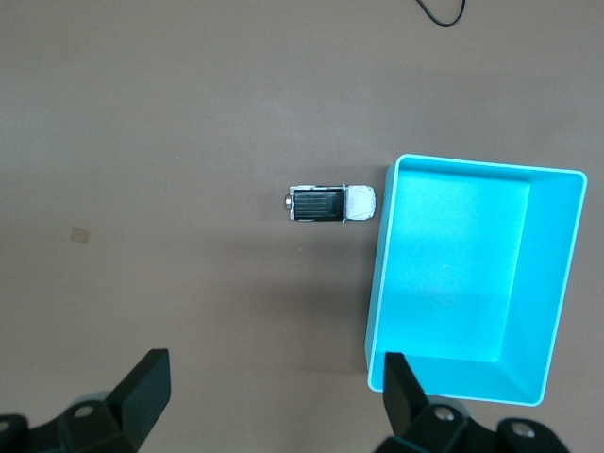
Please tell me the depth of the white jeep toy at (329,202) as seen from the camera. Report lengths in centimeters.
The depth is 52.1 cm.
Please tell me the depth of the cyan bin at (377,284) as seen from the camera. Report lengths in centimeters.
The depth is 50.7 cm.
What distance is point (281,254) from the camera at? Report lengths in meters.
About 0.579 m.
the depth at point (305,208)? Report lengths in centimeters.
Maybe 52.3 cm.
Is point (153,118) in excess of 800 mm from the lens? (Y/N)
N.
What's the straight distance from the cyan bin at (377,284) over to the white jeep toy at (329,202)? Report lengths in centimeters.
It comes to 13.2 cm.
